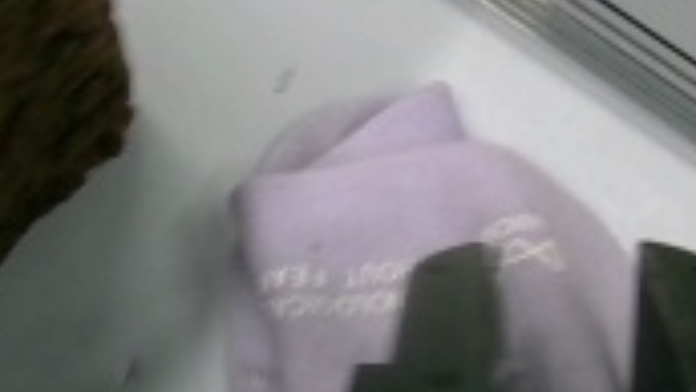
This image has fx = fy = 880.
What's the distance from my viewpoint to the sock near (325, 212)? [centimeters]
11.8
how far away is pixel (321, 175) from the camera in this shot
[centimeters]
12.1
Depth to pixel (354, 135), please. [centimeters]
13.7
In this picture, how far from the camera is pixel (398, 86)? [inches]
6.1
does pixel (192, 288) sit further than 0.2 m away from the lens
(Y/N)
N
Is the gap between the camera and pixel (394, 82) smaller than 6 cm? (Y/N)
N
